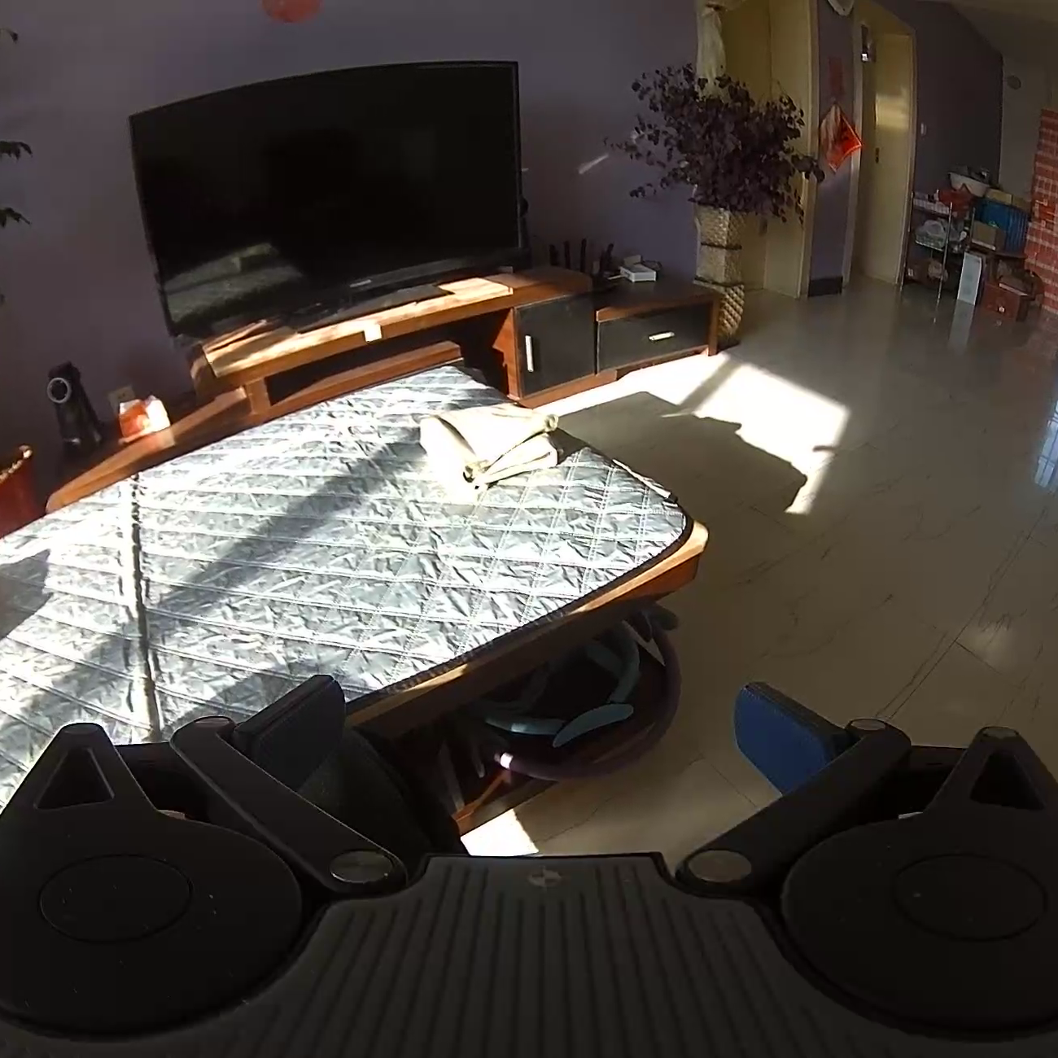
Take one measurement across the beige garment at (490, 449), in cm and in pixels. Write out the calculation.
Actual span ≈ 16.1 cm
Edges: (432, 460), (549, 438)
Span in the image = √((549 - 432)² + (460 - 438)²) = 119 px
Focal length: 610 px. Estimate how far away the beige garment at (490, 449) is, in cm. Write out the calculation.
Depth = focal length × actual span / span in the image = 610 × 16.1 / 119 = 82.5 cm
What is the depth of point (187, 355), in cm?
147.9
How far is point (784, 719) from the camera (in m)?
0.106
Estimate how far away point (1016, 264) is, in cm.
341.1
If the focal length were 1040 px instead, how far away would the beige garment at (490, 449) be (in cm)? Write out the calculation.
Depth = focal length × actual span / span in the image = 1040 × 16.1 / 119 = 140.7 cm
